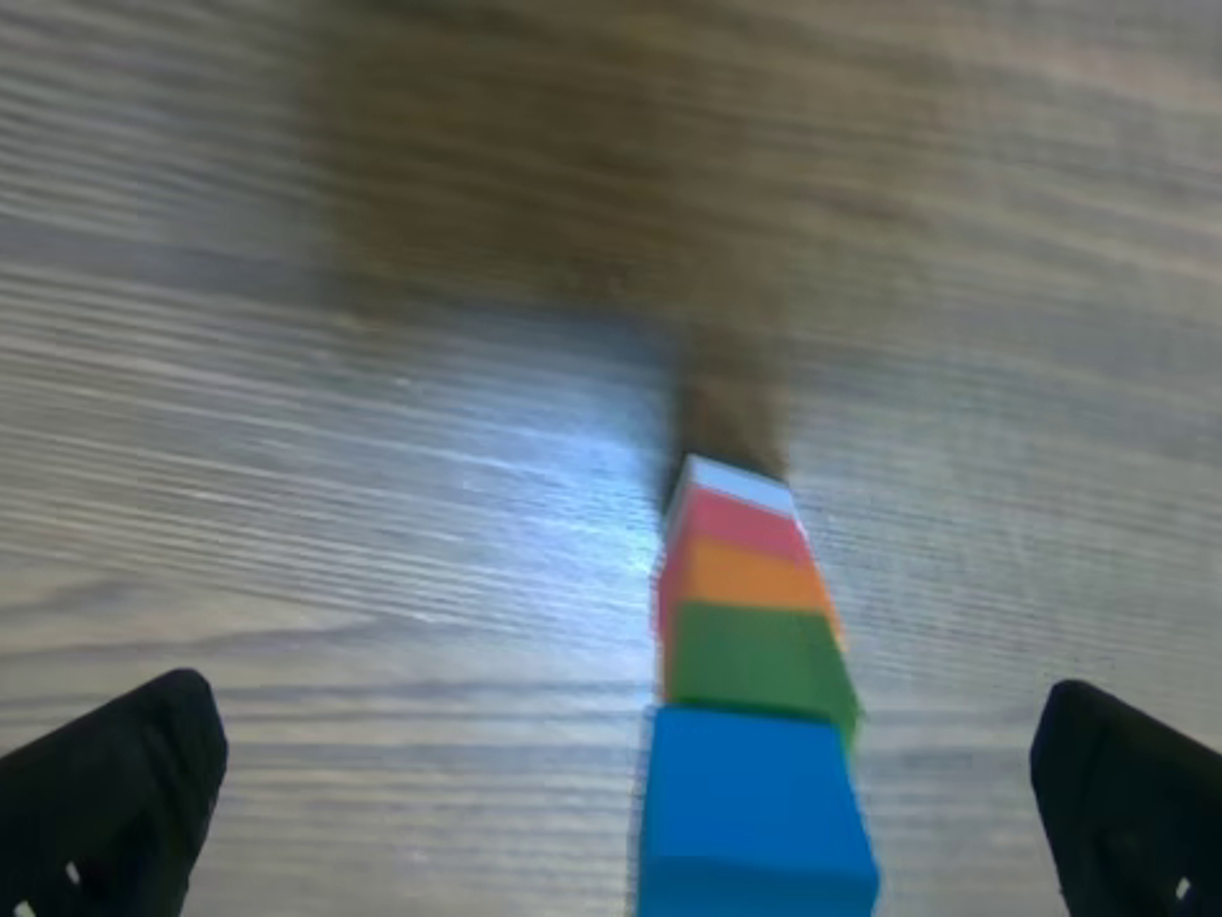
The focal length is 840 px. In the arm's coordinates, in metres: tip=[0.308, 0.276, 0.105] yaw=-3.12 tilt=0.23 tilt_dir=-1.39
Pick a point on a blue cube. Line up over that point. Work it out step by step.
Blue cube: pixel (754, 839)
Spot straight below the gripper: (646, 468)
Error right in the image ≈ 0.016 m
Error up in the image ≈ -0.012 m
Image right, in the arm's axes = (cos(yaw), sin(yaw)) = (cos(-3.12), sin(-3.12)) = (-1.000, -0.022)
Image up, in the arm's axes = (-sin(yaw), cos(yaw)) = (0.022, -1.000)
Move = error right × image right + error up × image up = 0.016 × (-1.000, -0.022) + (-0.012) × (0.022, -1.000) = (-0.016, 0.012) m
Target = tip + move = (0.308, 0.276) + (-0.016, 0.012) = (0.292, 0.288) m
Length of the move = √((-0.016)² + 0.012²) = 0.02000 m
Lined up already (within 0.02 m)? 0.02000 ≥ 0.02, so no
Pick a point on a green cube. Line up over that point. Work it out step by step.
Green cube: pixel (754, 663)
Spot straight below the gripper: (646, 468)
Error right in the image ≈ 0.019 m
Error up in the image ≈ -0.006 m
Image right, in the arm's axes = (cos(yaw), sin(yaw)) = (cos(-3.12), sin(-3.12)) = (-1.000, -0.022)
Image up, in the arm's axes = (-sin(yaw), cos(yaw)) = (0.022, -1.000)
Move = error right × image right + error up × image up = 0.019 × (-1.000, -0.022) + (-0.006) × (0.022, -1.000) = (-0.019, 0.006) m
Target = tip + move = (0.308, 0.276) + (-0.019, 0.006) = (0.289, 0.282) m
Length of the move = √((-0.019)² + 0.006²) = 0.01992 m
Lined up already (within 0.02 m)? 0.01992 < 0.02, so yes
